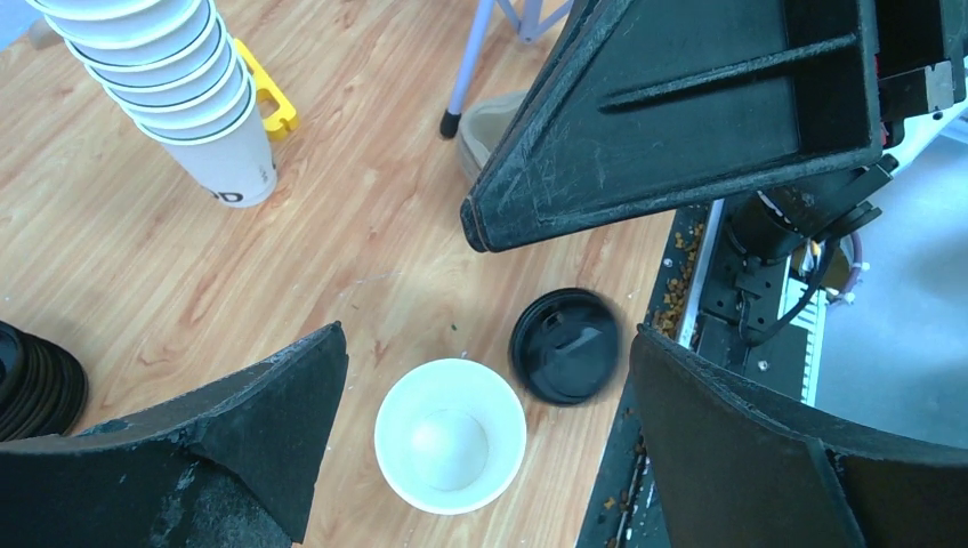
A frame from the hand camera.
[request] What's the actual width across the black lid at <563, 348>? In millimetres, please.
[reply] 98 mm
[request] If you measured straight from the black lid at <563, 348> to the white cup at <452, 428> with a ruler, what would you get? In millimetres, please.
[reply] 110 mm
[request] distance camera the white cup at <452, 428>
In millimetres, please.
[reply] 391 mm
